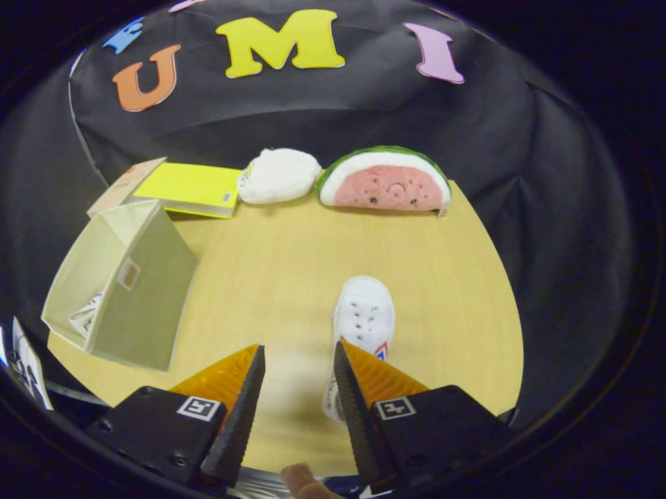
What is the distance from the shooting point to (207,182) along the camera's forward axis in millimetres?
465

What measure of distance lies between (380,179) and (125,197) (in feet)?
1.941

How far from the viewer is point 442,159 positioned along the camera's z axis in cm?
66.1

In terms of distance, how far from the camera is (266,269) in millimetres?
380

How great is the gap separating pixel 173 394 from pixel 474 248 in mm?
549

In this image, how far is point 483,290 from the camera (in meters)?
0.361

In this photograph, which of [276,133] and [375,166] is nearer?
[375,166]

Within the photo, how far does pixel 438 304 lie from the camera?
0.341 meters

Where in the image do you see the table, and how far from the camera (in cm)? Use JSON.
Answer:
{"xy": [282, 277], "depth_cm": 37.0}

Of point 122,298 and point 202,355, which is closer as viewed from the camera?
point 122,298

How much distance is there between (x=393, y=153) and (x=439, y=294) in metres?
0.316

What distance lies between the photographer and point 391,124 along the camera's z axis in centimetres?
56.7

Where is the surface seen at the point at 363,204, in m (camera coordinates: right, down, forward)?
(0.068, -0.110, 0.473)

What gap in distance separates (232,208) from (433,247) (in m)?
0.441

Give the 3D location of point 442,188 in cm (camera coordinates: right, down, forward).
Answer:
(24.8, -15.6, 43.8)

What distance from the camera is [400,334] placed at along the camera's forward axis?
1.000 feet

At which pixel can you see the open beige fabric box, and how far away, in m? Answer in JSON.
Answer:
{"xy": [121, 284], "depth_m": 0.182}

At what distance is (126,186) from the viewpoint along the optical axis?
377mm

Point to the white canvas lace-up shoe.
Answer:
(363, 326)

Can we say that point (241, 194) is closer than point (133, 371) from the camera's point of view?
No
